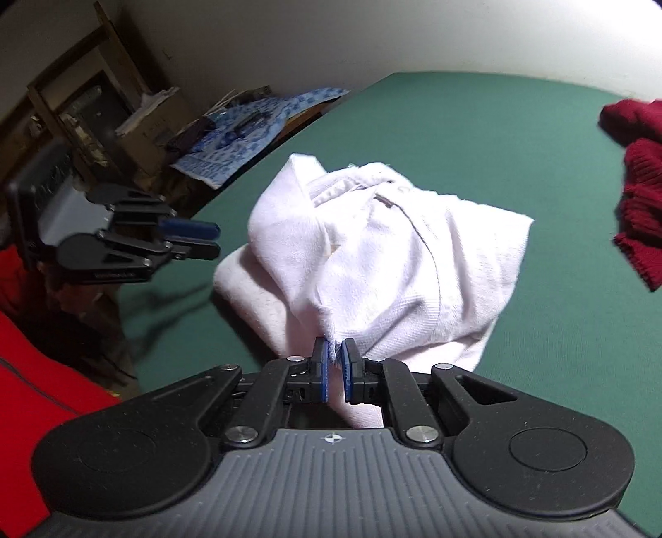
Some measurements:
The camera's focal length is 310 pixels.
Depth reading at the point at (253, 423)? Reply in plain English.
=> Depth: 6.0 cm.
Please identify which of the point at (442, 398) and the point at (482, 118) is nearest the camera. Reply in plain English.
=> Going with the point at (442, 398).
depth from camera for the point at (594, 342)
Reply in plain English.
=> Roughly 15.3 cm from the viewpoint.
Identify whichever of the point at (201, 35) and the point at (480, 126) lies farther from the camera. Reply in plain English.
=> The point at (201, 35).
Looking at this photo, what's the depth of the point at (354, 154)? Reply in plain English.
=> Its depth is about 42.9 cm.
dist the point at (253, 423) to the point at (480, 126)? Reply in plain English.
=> About 44.7 cm apart.
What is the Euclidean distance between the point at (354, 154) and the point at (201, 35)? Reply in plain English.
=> Looks like 125.4 cm.
